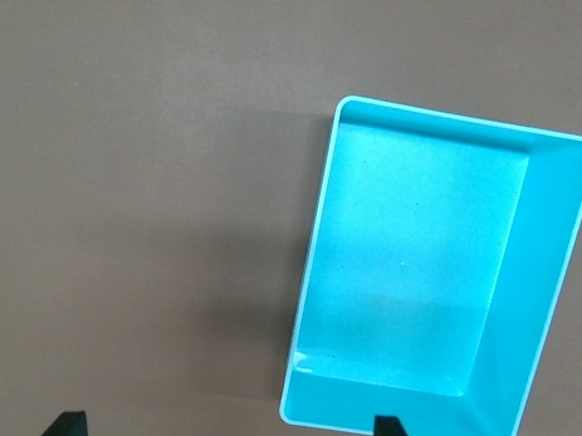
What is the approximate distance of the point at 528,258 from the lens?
1.714 ft

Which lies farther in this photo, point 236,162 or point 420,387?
point 420,387

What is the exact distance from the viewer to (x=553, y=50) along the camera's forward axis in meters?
0.540

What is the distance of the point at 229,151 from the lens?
0.536m

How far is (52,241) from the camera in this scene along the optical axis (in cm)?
53.9

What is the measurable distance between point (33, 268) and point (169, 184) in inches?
7.38

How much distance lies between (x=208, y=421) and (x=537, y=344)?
1.238ft

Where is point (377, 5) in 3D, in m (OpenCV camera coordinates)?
(0.090, -0.221, 0.525)

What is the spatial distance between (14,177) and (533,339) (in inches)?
22.65

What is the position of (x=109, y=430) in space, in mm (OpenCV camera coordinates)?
(-223, 262, 571)

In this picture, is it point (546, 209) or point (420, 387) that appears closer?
point (546, 209)

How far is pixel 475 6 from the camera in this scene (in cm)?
53.0

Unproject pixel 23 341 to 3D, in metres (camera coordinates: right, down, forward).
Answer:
(-0.319, 0.146, 0.552)

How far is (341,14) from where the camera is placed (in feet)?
1.721

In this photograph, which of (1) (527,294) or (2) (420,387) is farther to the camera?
(2) (420,387)

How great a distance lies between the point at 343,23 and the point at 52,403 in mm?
554

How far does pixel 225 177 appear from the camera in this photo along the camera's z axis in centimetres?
54.0

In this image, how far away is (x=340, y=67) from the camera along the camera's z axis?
531 millimetres

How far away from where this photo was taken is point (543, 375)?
0.587 meters

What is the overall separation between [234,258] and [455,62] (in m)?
0.319

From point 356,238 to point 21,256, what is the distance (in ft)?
1.258
